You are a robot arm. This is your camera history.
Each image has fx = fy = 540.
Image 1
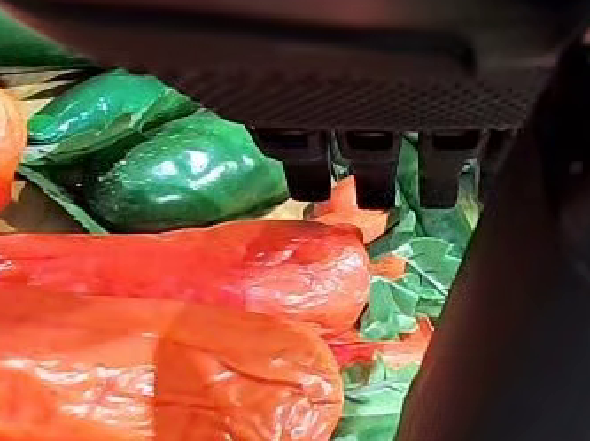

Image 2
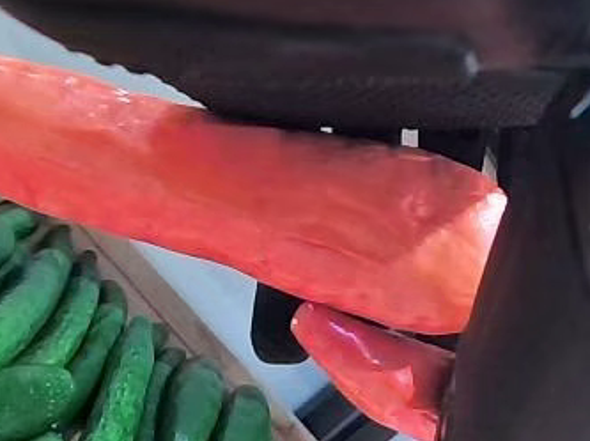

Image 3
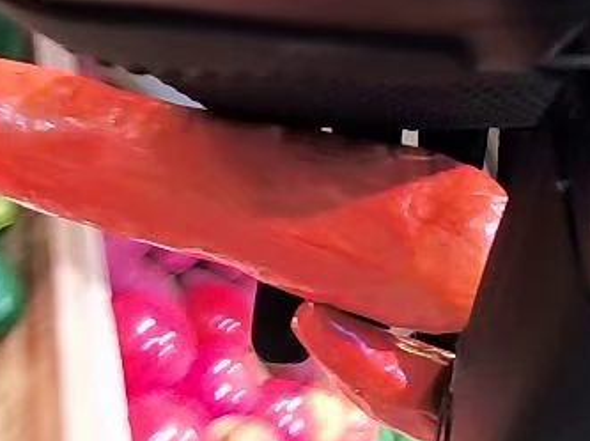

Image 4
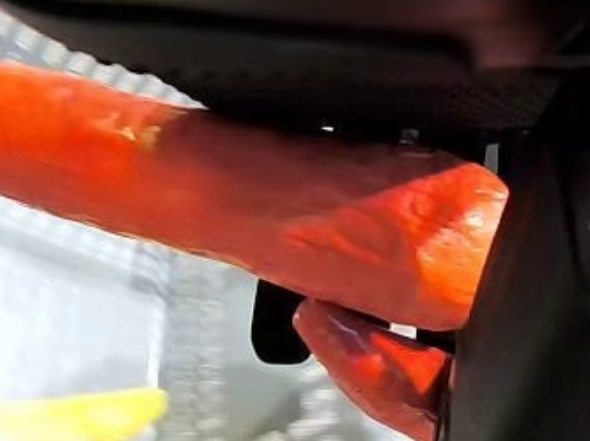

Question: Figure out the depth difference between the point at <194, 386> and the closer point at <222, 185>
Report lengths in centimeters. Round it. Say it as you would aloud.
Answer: twenty-seven centimetres

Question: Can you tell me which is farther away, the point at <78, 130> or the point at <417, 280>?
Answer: the point at <78, 130>

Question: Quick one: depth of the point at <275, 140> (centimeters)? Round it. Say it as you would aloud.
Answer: nine centimetres

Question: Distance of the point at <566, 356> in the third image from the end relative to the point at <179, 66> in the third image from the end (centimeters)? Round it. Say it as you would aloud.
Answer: six centimetres

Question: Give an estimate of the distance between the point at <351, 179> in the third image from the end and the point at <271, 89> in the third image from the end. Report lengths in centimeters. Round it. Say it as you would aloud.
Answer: three centimetres

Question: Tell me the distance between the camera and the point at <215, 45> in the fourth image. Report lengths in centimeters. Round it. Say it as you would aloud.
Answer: six centimetres

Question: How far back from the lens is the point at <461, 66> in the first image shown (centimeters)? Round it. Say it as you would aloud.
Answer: six centimetres

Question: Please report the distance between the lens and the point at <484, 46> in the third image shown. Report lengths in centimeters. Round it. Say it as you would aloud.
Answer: five centimetres

